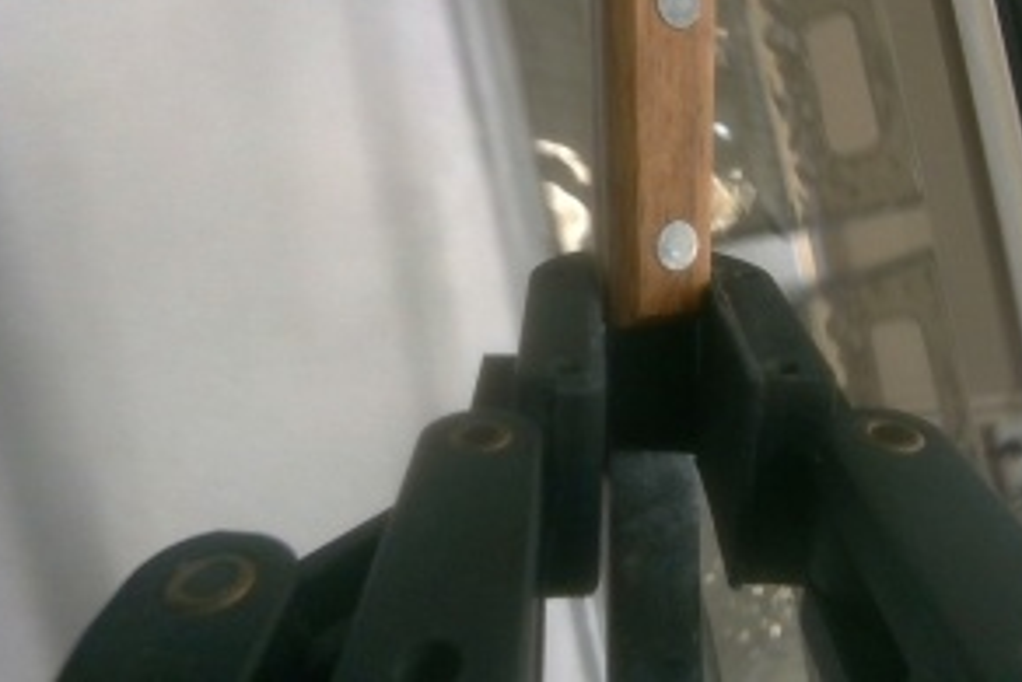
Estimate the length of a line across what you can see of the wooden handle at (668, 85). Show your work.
Actual span ≈ 1.3 cm
Opposite edges: (603, 85), (712, 85)
Span in pixels = 712 - 603 = 109 px
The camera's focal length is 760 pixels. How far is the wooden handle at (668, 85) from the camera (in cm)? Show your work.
Distance from the camera = focal length * actual span / span in pixels = 760 * 1.3 / 109 = 9.1 cm
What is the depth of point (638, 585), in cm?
8.8
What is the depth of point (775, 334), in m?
0.083
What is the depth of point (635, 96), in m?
0.086
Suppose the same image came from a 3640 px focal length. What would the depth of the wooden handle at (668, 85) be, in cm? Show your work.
Distance from the camera = focal length * actual span / span in pixels = 3640 * 1.3 / 109 = 43.4 cm
